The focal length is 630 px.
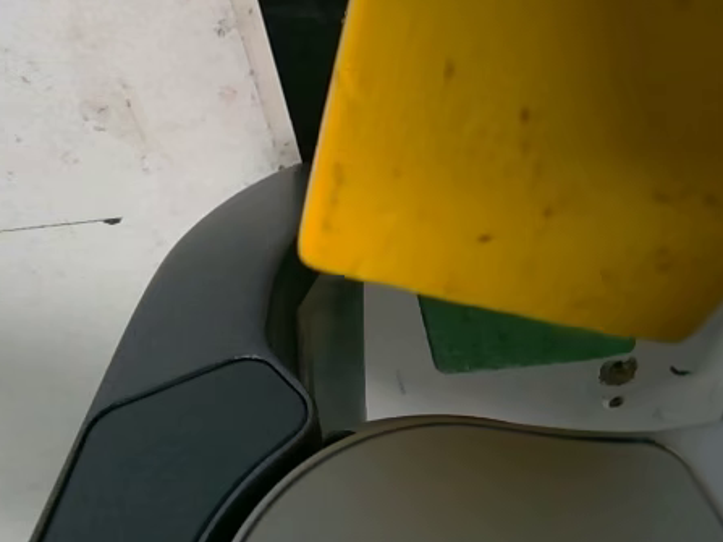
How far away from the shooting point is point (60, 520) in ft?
0.204

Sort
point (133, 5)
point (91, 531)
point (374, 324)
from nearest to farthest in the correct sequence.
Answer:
point (91, 531)
point (133, 5)
point (374, 324)

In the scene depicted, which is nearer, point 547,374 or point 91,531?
point 91,531

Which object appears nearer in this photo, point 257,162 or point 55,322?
point 257,162

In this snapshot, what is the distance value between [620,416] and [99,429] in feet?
0.567

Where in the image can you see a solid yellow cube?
(587, 89)

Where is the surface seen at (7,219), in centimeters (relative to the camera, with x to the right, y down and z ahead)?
(-9.2, -1.3, 15.9)

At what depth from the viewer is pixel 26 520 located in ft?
0.887

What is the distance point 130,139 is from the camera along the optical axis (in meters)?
0.142

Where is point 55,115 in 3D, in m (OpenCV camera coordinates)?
(-0.069, -0.035, 0.138)

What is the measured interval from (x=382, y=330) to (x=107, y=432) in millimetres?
116

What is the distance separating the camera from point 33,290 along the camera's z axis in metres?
0.176

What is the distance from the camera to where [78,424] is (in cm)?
22.0

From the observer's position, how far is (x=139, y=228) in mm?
159

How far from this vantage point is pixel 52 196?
0.154 meters

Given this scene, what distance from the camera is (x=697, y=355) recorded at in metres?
0.181

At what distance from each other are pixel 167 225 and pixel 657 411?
156 mm

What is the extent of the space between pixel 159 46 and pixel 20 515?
0.231 metres
